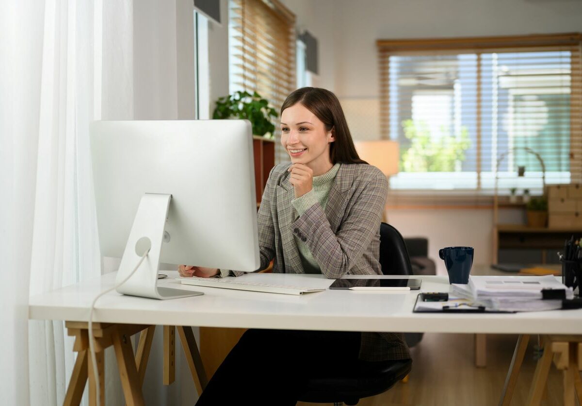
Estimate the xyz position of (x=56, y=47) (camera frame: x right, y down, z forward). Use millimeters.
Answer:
(-595, -393, 1585)

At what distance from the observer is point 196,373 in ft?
5.84

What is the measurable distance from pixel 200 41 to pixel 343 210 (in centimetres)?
188

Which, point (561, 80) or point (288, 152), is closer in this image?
point (288, 152)

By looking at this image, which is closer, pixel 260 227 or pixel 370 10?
pixel 260 227

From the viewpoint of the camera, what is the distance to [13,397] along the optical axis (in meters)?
1.41

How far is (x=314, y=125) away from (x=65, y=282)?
83 centimetres

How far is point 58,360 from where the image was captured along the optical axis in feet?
5.49

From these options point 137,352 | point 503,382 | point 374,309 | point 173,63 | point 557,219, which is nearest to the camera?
point 374,309

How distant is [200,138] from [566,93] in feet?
17.0

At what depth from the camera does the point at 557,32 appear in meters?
5.70

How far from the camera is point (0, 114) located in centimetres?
140

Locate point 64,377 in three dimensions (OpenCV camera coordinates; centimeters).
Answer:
(-61, 47, 168)

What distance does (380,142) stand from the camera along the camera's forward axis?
4.87 metres

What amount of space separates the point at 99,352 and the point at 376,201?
33.5 inches

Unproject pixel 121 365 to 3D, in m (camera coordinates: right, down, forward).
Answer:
(-0.37, 0.36, 1.37)

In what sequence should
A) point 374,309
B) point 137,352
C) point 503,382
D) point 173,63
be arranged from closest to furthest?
point 374,309
point 137,352
point 173,63
point 503,382

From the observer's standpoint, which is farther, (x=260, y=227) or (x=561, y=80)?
(x=561, y=80)

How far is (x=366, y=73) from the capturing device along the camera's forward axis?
5.97 meters

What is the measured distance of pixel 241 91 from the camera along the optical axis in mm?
3586

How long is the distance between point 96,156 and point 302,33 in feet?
13.1

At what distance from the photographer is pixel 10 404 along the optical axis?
4.60ft

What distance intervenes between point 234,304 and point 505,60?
17.0 feet
